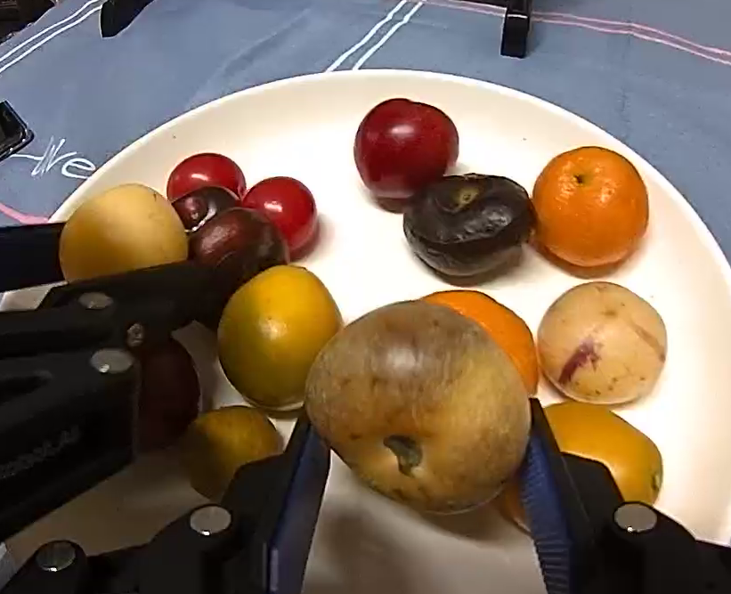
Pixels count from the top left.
How far off is the point at 66,69 from whoever took this picture?
(1) 718mm
(2) 354mm
-> (2)
How far off is the point at 144,33 from whoever took this picture?
(1) 715mm
(2) 372mm
-> (2)
How far off is the point at 370,516 from whoever took this picture?
(1) 147mm
(2) 306mm
-> (1)
How far off is the point at 15,199 from whoever took this picture?
(1) 254mm
(2) 360mm
-> (1)
How far off is the point at 646,29 from whoever took this picture?
(1) 541mm
(2) 1513mm
(3) 324mm
(4) 905mm
-> (3)
How far off is the point at 361,105 from whoever took this picture?
(1) 1081mm
(2) 236mm
(3) 506mm
-> (2)
